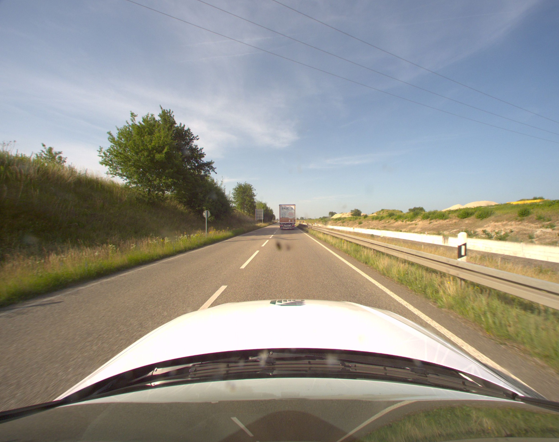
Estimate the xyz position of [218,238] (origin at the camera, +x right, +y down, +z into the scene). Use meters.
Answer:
(-4.96, 1.38, 17.44)

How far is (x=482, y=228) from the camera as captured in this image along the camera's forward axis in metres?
45.7

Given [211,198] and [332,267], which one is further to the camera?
[211,198]

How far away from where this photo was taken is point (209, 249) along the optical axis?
1243 cm

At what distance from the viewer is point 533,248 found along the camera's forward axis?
25.9 m

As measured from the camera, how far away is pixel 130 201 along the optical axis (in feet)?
58.8

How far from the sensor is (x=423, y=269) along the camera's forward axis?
17.8 ft

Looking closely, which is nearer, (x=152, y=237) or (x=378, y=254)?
(x=378, y=254)

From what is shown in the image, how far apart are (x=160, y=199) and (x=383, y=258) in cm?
2043

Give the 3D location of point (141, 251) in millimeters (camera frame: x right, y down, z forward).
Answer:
(-5900, 1282, 9197)

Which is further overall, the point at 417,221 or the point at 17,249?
the point at 417,221

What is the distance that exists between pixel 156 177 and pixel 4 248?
13724 mm

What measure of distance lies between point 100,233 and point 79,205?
113 inches

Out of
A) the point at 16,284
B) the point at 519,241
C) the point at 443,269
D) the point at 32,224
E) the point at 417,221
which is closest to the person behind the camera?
the point at 443,269

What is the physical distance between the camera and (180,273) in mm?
6503

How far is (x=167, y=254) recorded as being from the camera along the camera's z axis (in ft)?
32.8

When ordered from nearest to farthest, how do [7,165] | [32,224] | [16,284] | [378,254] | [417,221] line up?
[16,284] → [378,254] → [32,224] → [7,165] → [417,221]

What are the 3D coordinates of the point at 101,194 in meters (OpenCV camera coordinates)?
(-12.93, -1.94, 15.70)

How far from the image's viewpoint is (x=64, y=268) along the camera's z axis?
575cm

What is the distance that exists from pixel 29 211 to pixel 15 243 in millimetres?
2315

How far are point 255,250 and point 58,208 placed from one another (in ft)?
33.5

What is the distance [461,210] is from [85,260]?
7958 cm

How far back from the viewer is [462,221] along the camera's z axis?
53754 mm
